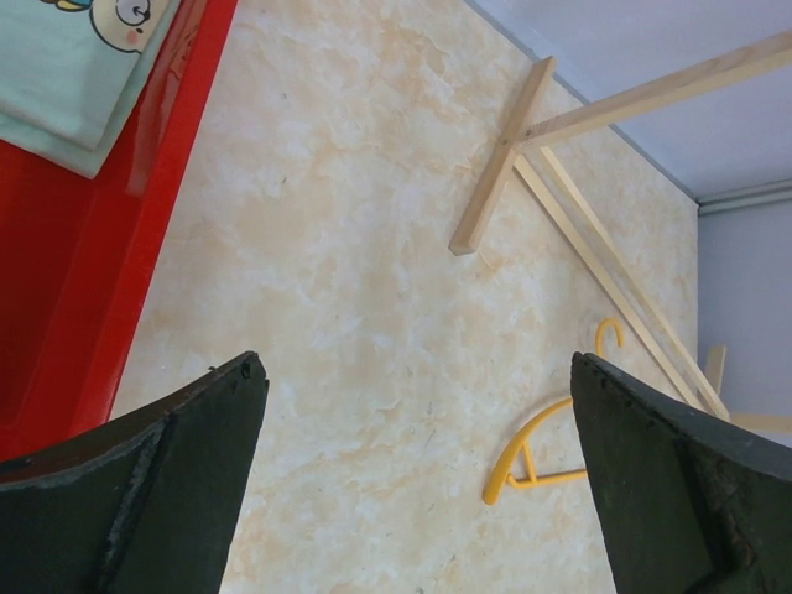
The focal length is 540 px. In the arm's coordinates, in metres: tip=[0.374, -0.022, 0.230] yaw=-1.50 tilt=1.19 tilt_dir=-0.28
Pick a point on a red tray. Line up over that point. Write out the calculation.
Red tray: at (24, 241)
Where the gripper would land: (173, 381)
Offset right in the image ≈ -0.081 m
Offset up in the image ≈ 0.065 m
Image right, in the arm's axes = (cos(yaw), sin(yaw)) = (cos(-1.50), sin(-1.50)) = (0.071, -0.997)
Image up, in the arm's axes = (-sin(yaw), cos(yaw)) = (0.997, 0.071)
Move = offset right × image right + offset up × image up = -0.081 × (0.071, -0.997) + 0.065 × (0.997, 0.071) = (0.059, 0.085) m
New position = tip + move = (0.374, -0.022) + (0.059, 0.085) = (0.433, 0.063) m
Distance to move = √(0.059² + 0.085²) = 0.103 m
Lined up before moving (within 0.02 m)? 0.103 ≥ 0.02, so no
